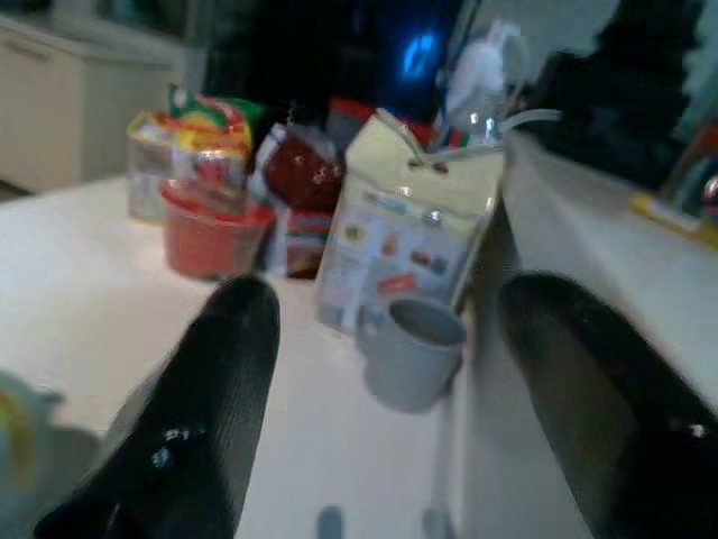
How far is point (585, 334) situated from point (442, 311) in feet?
1.257

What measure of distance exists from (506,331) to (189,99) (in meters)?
0.682

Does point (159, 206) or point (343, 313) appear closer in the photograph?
point (343, 313)

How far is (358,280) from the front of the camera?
1.577 ft

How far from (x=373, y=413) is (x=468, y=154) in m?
0.271

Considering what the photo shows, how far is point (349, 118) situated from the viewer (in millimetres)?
596

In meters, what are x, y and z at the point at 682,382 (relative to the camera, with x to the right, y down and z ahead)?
(0.046, 0.017, 0.062)

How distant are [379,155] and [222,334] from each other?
410 millimetres

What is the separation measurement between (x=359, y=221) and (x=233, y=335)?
387 mm

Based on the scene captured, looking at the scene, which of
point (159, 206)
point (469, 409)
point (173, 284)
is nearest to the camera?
point (469, 409)

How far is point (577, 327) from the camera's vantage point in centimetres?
7.4

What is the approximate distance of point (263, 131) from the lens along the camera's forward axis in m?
0.643

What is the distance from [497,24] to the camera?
2.061 feet

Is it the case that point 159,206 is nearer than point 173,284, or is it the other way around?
point 173,284

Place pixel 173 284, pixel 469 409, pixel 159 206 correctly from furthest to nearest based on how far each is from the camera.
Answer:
1. pixel 159 206
2. pixel 173 284
3. pixel 469 409

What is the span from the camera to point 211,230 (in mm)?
490

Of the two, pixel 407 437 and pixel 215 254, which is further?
pixel 215 254

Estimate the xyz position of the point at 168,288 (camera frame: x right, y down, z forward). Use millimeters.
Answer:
(-207, 28, 496)

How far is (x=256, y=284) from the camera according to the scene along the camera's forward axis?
0.301 feet

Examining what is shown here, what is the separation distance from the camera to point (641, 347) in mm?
67

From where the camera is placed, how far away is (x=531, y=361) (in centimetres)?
9.0

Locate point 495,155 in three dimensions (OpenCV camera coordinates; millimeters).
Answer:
(134, -103, 430)

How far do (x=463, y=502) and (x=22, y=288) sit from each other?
0.431 meters
